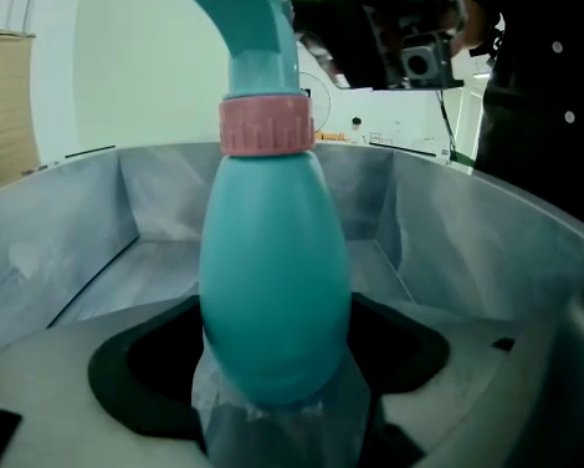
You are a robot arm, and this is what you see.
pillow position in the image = Not visible.
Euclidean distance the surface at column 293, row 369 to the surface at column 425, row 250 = 165mm.
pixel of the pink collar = column 265, row 127
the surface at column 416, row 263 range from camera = 182mm.
